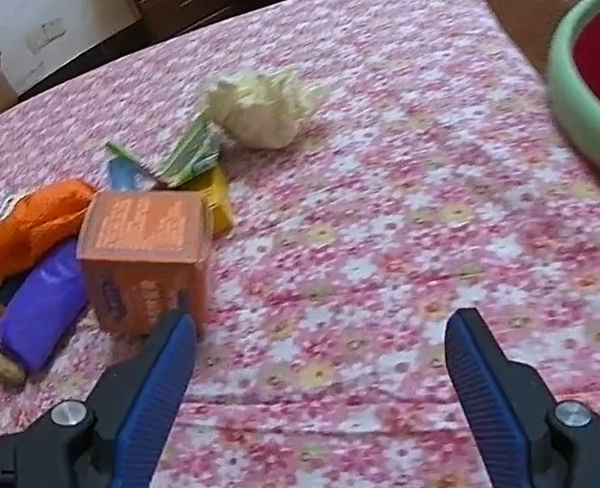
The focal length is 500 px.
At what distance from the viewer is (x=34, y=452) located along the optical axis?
0.220 feet

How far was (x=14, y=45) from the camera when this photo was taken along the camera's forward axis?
1.712 metres

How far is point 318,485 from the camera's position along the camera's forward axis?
0.154 m

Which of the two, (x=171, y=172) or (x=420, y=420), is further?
(x=171, y=172)

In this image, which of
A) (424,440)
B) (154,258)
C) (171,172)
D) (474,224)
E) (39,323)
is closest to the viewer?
(424,440)

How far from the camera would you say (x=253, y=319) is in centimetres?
20.8

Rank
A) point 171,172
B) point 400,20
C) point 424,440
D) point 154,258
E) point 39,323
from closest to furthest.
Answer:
point 424,440, point 154,258, point 39,323, point 171,172, point 400,20

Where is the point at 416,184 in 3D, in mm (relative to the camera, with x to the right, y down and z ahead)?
(55, -28, 226)

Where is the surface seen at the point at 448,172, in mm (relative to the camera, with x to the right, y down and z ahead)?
(70, -33, 224)

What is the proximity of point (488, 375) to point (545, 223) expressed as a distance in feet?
0.399

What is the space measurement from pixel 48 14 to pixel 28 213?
198.2 cm

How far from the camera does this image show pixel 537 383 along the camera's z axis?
83 mm

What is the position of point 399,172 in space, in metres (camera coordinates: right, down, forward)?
(0.048, -0.035, 0.236)

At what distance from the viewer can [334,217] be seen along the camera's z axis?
0.231 meters

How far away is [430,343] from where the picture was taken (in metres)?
0.174

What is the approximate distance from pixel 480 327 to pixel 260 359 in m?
0.112

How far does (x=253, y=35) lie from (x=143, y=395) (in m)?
0.369

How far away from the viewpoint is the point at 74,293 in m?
0.237

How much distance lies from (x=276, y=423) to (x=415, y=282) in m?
0.077

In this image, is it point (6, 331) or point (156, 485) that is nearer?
point (156, 485)

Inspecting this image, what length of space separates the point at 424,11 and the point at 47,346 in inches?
13.38

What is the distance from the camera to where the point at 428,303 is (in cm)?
18.4

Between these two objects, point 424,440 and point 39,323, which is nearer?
point 424,440
